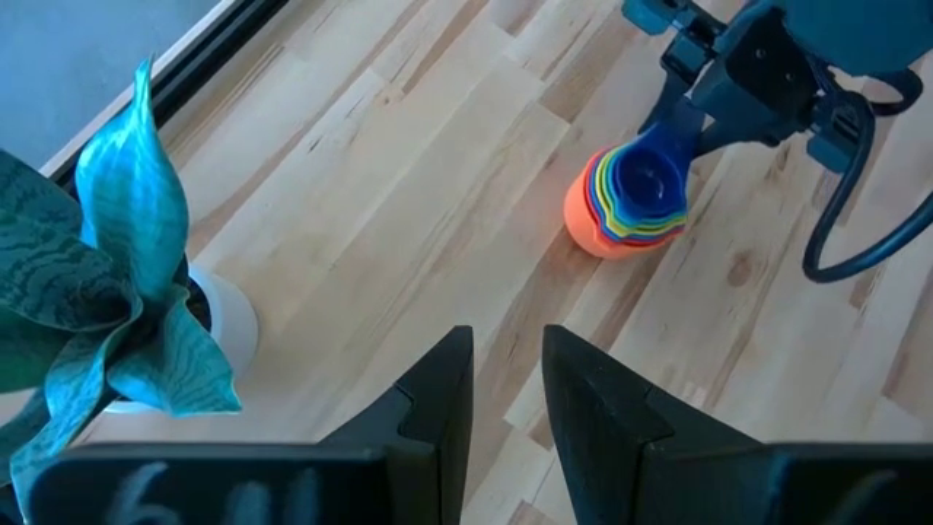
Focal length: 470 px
Q1. Which way to the cups at x=630, y=204 from the tool tip, left or right?
A1. right

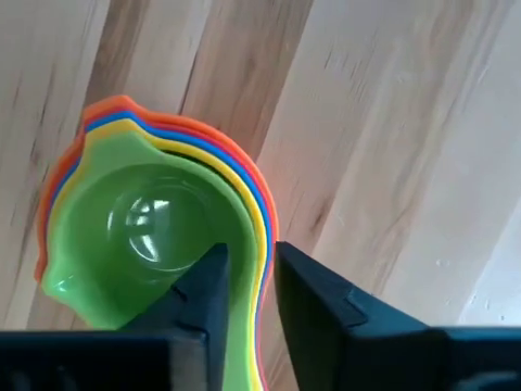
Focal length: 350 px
Q2. Which way to the green cup at x=145, y=244 from the tool tip, left or right?
A2. left

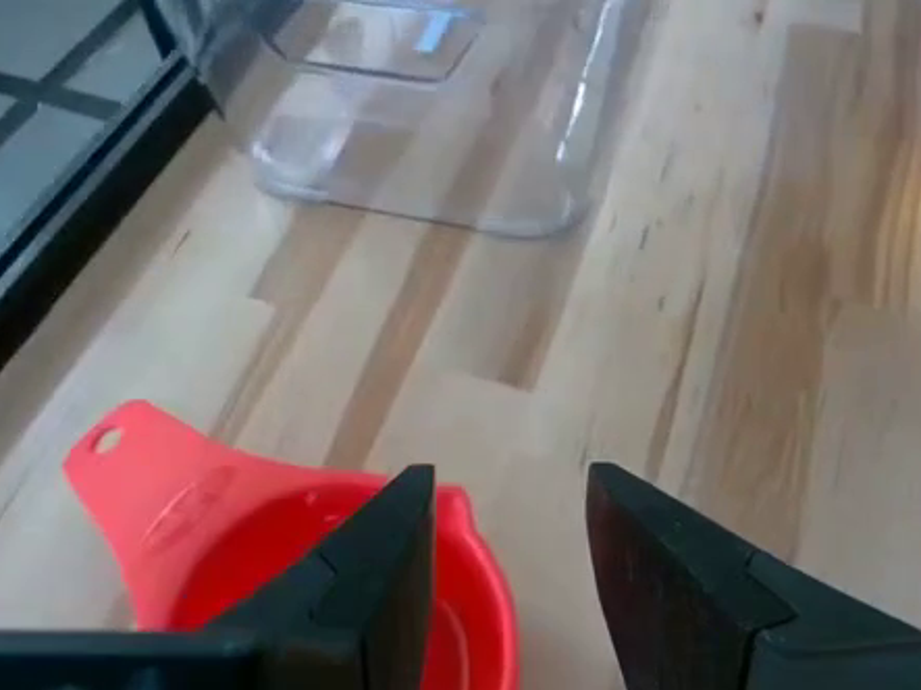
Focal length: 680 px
Q3. Which way to the red cup at x=250, y=549 from the tool tip, left or right?
A3. left

